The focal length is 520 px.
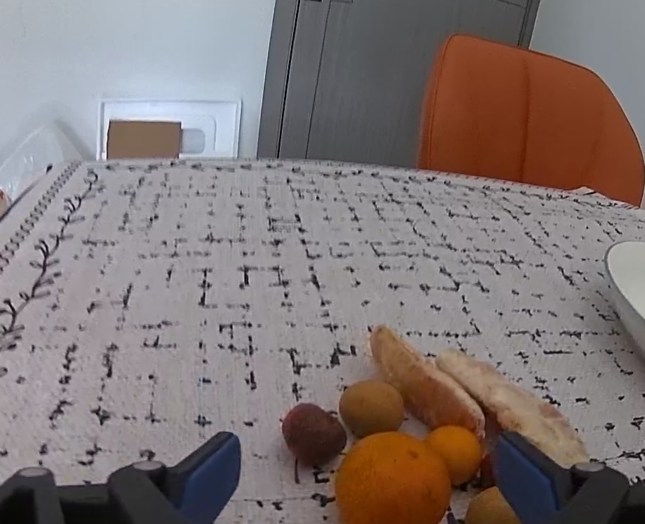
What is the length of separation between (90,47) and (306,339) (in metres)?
1.575

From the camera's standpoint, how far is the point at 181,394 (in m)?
0.218

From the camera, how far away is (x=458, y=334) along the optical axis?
0.288 metres

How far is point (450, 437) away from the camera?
0.190 m

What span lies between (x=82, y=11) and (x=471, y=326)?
161.6 centimetres

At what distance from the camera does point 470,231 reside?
1.361 feet

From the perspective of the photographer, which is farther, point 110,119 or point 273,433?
point 110,119

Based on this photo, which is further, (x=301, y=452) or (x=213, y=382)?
(x=213, y=382)

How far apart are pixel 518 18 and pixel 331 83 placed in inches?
27.90

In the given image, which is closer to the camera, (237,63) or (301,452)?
(301,452)

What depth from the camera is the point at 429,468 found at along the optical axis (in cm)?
16.2

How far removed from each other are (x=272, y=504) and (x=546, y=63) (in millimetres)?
905

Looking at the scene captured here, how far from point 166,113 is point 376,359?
1541 mm

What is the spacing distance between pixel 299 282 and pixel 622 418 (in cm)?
20.0

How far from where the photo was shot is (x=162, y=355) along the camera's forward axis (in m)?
0.234

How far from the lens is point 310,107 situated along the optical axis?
1.666m

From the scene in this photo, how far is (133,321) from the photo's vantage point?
0.845ft

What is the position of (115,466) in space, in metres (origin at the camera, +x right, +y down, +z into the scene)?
(-0.081, 0.076, 0.178)

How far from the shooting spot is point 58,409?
0.198m

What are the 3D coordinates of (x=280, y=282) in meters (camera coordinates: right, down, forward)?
(-0.025, 0.012, 0.305)

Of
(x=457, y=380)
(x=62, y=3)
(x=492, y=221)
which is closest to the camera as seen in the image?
(x=457, y=380)

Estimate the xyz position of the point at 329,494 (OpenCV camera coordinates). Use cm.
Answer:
(0.1, 8.8, 18.4)

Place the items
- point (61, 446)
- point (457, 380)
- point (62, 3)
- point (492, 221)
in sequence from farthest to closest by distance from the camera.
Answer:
point (62, 3)
point (492, 221)
point (457, 380)
point (61, 446)
